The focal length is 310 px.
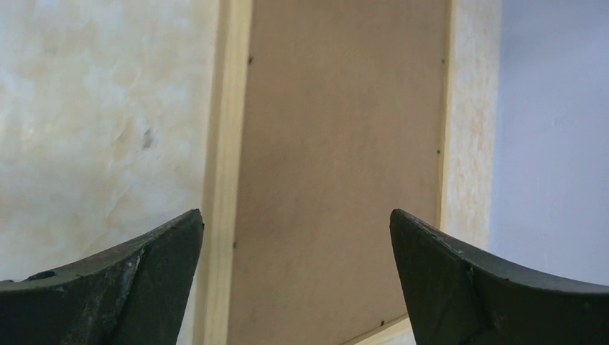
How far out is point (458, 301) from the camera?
85mm

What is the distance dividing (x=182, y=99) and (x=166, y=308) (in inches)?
4.75

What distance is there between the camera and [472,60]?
514mm

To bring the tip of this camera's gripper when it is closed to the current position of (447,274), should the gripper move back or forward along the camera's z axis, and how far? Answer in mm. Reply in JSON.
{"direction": "back", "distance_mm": 57}

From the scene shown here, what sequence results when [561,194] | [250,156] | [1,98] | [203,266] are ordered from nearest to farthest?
[1,98] < [203,266] < [250,156] < [561,194]

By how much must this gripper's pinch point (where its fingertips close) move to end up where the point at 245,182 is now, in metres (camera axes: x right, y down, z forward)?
(-0.036, -0.015, 0.061)

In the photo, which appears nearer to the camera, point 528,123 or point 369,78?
point 369,78

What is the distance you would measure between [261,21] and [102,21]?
10.1cm

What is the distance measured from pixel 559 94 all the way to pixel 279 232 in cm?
60.8

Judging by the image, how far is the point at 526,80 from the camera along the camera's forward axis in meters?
0.595

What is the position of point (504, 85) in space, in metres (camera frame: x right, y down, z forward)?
(0.403, -0.180, 0.620)

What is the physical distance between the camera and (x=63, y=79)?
144 mm

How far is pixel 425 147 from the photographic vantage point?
1.270 ft

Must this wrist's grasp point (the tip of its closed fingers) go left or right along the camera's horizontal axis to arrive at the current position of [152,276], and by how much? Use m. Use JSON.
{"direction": "left", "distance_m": 0.044}

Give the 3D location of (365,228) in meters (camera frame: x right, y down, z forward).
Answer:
(0.060, 0.053, 0.308)

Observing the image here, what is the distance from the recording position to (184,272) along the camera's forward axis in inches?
4.90

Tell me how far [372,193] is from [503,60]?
0.522 m

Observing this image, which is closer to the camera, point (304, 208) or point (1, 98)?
point (1, 98)

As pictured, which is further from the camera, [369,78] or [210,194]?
[369,78]

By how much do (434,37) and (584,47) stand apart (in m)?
0.351

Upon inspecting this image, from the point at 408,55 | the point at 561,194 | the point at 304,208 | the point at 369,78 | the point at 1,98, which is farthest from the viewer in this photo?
the point at 561,194

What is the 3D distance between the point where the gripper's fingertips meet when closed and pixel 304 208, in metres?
0.101

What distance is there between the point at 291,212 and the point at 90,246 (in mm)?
131

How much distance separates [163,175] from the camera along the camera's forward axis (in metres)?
0.176

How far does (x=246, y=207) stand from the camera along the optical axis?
0.212 metres

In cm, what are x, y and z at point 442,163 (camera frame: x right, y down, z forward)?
(18.8, -1.5, 42.3)

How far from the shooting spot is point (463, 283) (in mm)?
83
